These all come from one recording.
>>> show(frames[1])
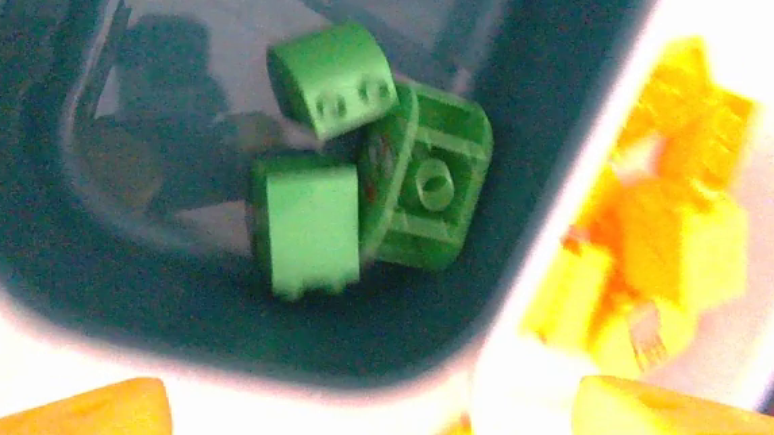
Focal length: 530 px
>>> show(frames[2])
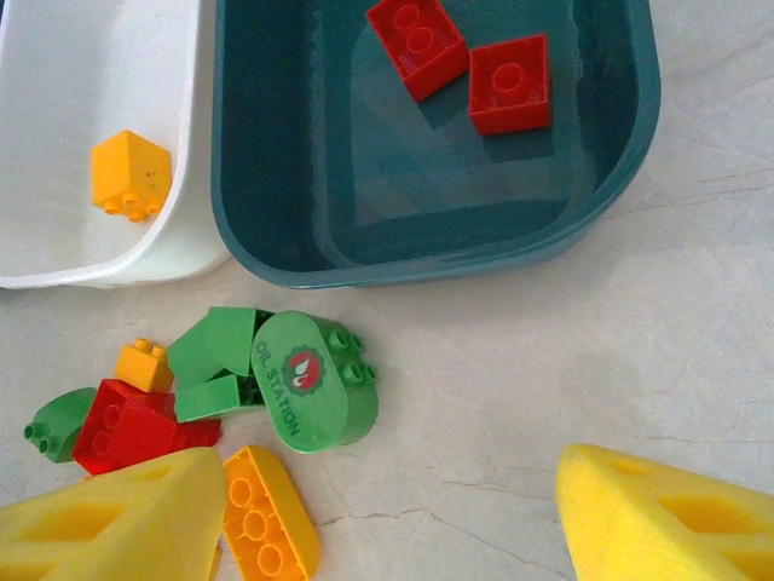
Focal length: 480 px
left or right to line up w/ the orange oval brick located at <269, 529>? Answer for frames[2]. Left.
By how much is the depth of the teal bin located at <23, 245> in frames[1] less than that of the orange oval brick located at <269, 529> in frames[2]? 7.3cm.
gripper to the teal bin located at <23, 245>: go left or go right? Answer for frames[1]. Left.
